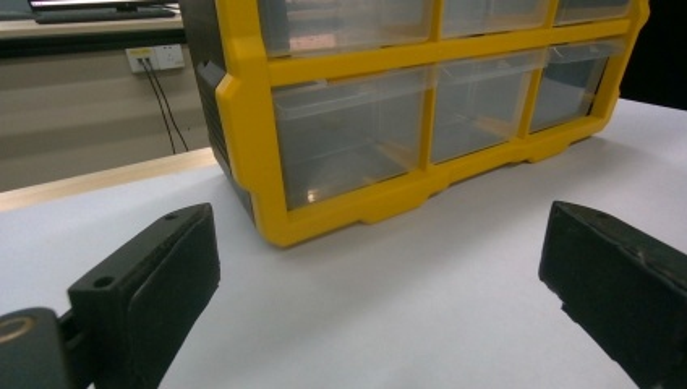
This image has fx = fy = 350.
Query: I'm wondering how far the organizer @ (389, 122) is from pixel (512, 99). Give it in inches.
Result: around 5.4 inches
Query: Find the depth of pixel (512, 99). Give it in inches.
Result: around 12.2 inches
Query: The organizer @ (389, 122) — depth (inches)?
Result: around 9.7 inches
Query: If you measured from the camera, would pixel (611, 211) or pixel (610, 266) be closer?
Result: pixel (610, 266)
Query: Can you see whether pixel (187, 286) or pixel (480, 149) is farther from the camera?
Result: pixel (480, 149)
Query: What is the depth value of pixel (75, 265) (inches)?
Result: around 9.0 inches
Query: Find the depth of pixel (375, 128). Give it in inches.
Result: around 9.5 inches
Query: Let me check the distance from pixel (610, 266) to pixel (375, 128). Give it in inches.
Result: around 7.2 inches
